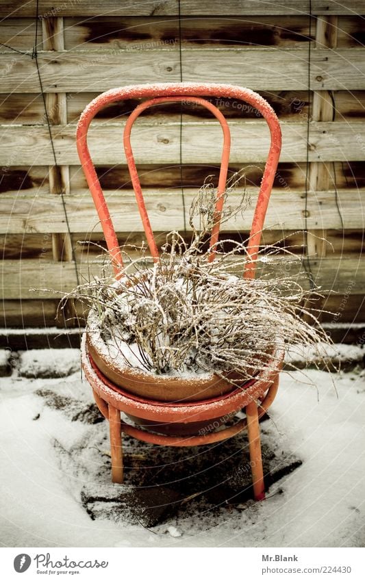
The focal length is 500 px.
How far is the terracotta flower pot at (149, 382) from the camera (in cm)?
122.8
